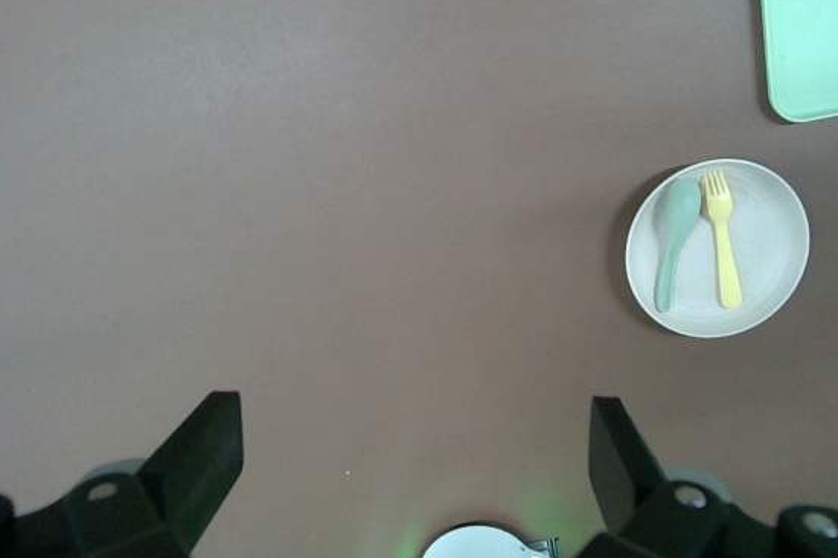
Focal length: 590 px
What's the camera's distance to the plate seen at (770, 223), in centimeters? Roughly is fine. About 64 centimeters
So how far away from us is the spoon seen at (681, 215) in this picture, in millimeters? About 624 millimeters
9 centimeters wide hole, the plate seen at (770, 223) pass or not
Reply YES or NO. NO
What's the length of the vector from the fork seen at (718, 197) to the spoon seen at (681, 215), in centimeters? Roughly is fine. About 4 centimeters
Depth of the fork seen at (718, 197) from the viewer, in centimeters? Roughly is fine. About 62 centimeters
